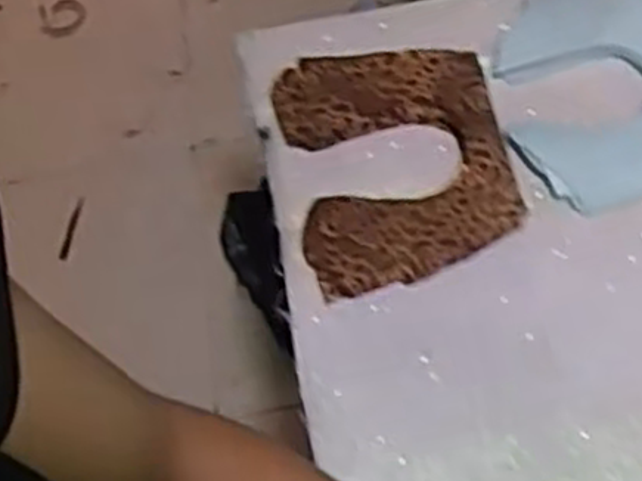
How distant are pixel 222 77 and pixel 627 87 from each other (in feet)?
3.327

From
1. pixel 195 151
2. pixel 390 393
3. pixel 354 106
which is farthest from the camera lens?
pixel 195 151

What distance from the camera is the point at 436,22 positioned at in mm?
714

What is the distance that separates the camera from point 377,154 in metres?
0.687

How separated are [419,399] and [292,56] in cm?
24.3

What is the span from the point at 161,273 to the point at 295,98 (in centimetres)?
88.4

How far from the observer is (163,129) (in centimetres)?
163.6

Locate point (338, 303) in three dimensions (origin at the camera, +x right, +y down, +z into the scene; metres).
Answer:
(0.011, 0.037, 0.652)

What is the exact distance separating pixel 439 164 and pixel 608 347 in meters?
0.150

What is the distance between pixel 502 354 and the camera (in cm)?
62.6

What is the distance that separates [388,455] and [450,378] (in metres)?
0.055

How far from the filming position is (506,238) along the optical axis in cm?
64.8

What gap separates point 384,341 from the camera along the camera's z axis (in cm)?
63.8

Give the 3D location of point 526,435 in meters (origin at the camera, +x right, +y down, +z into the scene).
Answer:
(0.113, 0.107, 0.605)

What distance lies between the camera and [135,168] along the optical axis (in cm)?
162.7

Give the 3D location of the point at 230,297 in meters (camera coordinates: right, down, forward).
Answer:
(-0.119, 0.075, 1.487)

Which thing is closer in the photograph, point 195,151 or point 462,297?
point 462,297

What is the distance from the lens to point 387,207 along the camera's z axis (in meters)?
0.664

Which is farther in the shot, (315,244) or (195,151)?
(195,151)

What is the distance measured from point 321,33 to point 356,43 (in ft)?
0.081

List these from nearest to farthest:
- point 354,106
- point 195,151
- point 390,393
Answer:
point 390,393 < point 354,106 < point 195,151

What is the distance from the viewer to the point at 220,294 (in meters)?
1.492

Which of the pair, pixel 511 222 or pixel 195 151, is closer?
pixel 511 222
